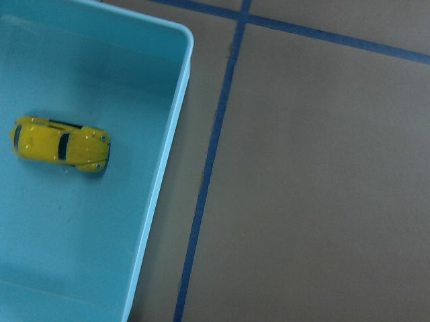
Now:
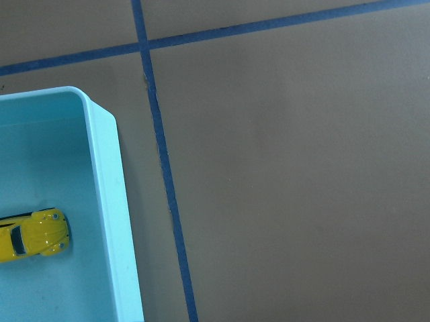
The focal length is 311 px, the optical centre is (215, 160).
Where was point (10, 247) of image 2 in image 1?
[55, 150]
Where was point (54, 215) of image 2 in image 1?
[103, 137]
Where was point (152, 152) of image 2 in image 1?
[210, 116]
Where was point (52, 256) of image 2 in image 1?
[83, 173]
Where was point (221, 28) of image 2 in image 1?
[318, 30]
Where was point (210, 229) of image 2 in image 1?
[233, 205]
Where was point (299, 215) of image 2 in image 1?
[316, 225]
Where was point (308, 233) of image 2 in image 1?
[317, 243]
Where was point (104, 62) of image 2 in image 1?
[200, 18]
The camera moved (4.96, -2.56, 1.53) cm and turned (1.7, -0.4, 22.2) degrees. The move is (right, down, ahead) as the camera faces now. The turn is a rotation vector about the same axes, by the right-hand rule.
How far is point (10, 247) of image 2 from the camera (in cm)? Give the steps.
In image 1: (55, 150)
Lens distortion: small
With the camera's turn undone = (55, 150) rotated by (-1.7, 0.4, -22.2) degrees = (67, 220)
Shift in x = 67 - 10 = 57 px
Pixels from centre = 67 - 215 = -148 px
Depth = (focal length * move right - pixels from centre * move ahead) / shift = (311 * 4.96 - (-148) * 1.53) / 57 = (1542.56 - (-226.44)) / 57 = 1769 / 57 = 31.0 cm
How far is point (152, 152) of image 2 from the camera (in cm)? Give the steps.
In image 1: (210, 116)
Lens distortion: small
With the camera's turn undone = (210, 116) rotated by (-1.7, 0.4, -22.2) degrees = (198, 130)
Shift in x = 198 - 152 = 46 px
Pixels from centre = 198 - 215 = -17 px
Depth = (focal length * move right - pixels from centre * move ahead) / shift = (311 * 4.96 - (-17) * 1.53) / 46 = (1542.56 - (-26.01)) / 46 = 1568.57 / 46 = 34.1 cm
